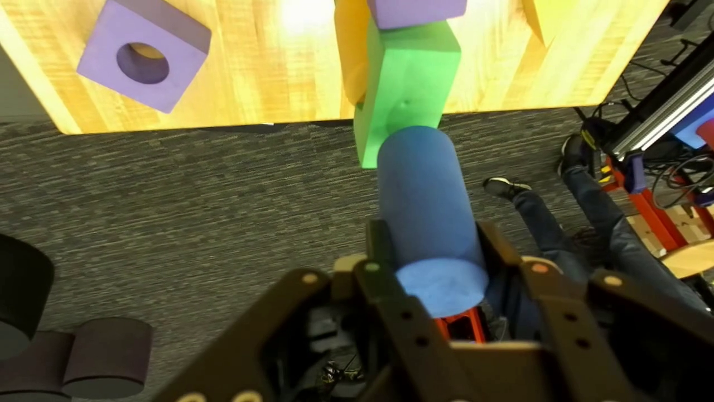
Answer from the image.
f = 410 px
From the viewpoint of this shot, is the green block at 409,87 under 41 cm away? Write 1 for yes and 0 for no.
1
How much distance lies between the spot at 314,32 and the green block at 409,87, point to point?
21 cm
Is the spot at 70,15 out past 60 cm from the camera? Write 1 for yes and 0 for no.
0
distance from camera to the spot at 131,305?
313 cm
